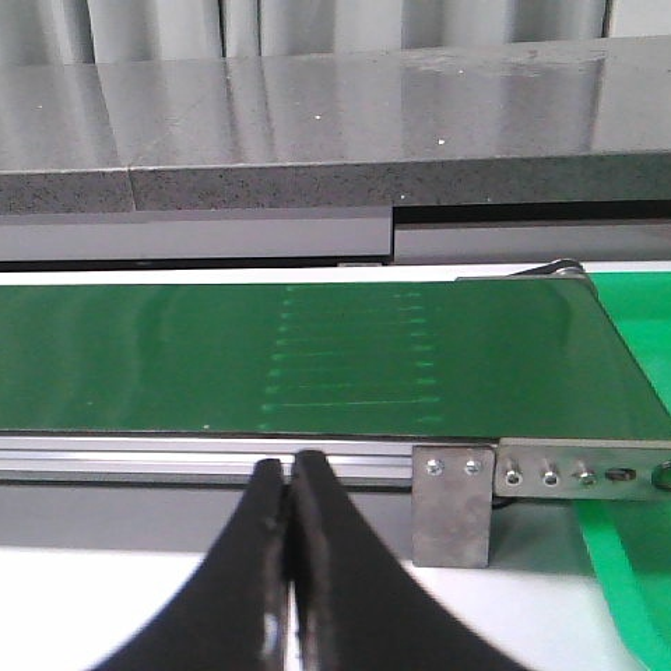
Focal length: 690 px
Question: Which side would I find the green tray at (661, 558) on relative to my fingers, left or right?
Answer: Right

Question: Along the tool's up/down axis, how far is the green tray at (661, 558) from the gripper's pointing line in cm?
Answer: 13.7 cm down

Question: Along the direction of approach, how far does the green tray at (661, 558) lie ahead of the tips in cm?
Answer: Around 15.6 cm

